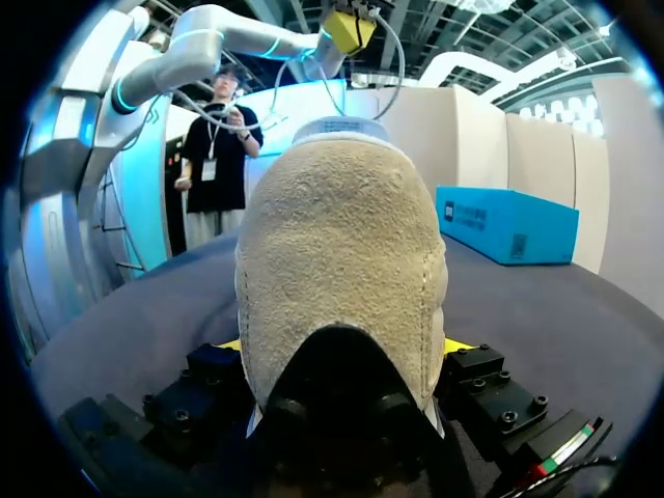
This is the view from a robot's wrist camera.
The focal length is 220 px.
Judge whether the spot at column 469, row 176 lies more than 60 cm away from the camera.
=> Yes.
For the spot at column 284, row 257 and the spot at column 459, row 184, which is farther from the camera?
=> The spot at column 459, row 184.
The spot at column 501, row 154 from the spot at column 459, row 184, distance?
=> 74.1 cm.
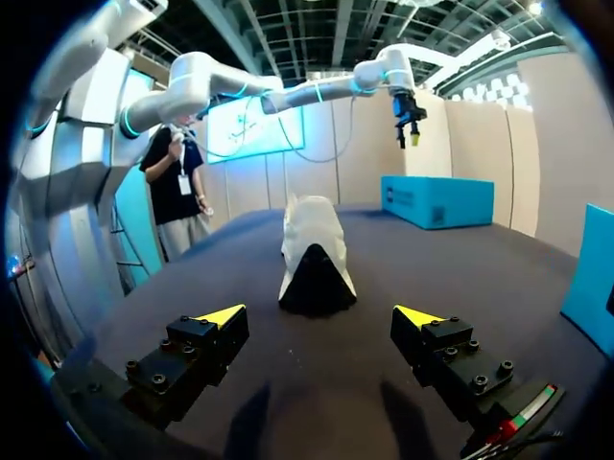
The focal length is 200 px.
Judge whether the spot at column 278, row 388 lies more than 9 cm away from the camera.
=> Yes.
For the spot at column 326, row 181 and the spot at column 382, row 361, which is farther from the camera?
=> The spot at column 326, row 181.
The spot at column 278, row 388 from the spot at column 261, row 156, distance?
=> 203.3 cm.
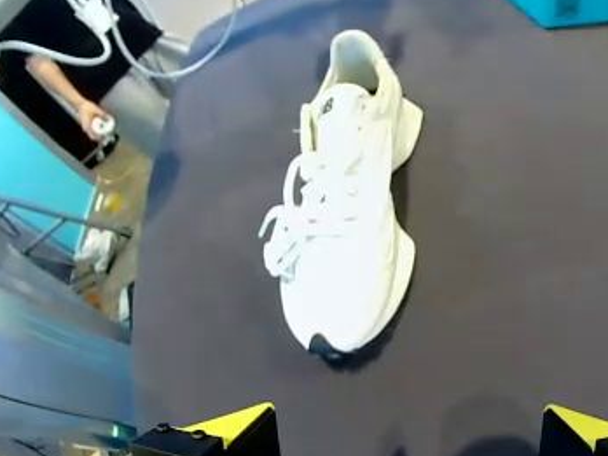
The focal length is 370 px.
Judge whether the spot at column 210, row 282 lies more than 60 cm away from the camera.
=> No.
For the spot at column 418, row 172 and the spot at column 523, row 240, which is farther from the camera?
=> The spot at column 418, row 172.
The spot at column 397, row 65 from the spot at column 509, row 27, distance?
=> 18.1 cm.
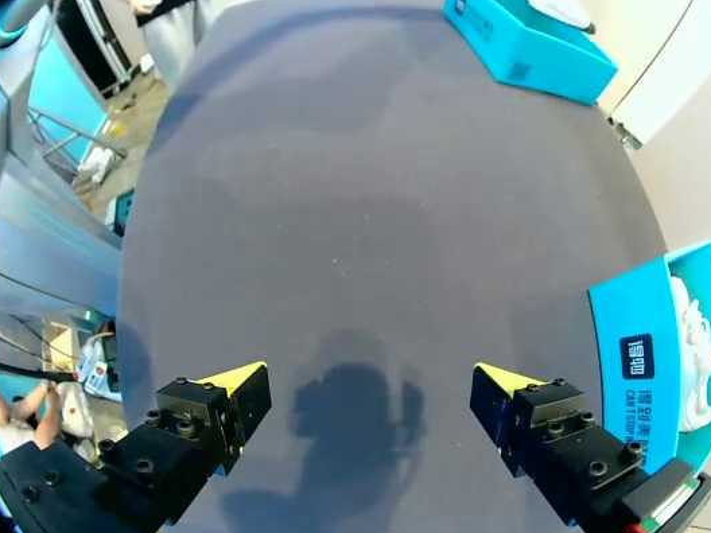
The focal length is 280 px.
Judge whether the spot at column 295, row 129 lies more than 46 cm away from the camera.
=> No.
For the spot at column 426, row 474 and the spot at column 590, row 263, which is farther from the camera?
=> The spot at column 590, row 263.
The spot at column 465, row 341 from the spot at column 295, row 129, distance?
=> 35.0 cm.
